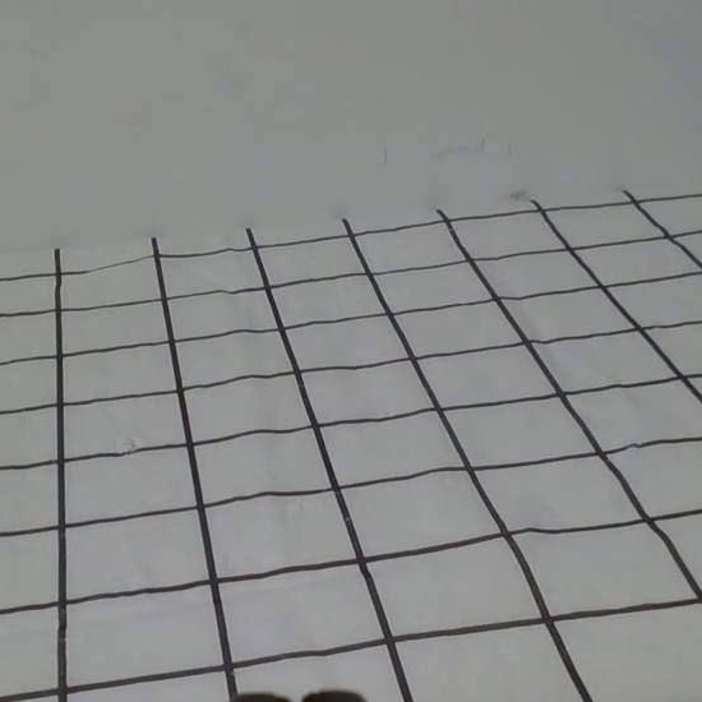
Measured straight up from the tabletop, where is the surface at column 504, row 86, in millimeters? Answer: 59 mm
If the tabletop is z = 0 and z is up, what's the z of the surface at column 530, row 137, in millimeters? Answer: 33 mm
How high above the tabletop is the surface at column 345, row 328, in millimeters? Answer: 0 mm
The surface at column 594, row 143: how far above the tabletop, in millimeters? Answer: 27 mm
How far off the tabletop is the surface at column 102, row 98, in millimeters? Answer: 71 mm
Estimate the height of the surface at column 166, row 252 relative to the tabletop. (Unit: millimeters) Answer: 0 mm
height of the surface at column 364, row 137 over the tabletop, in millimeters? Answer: 41 mm
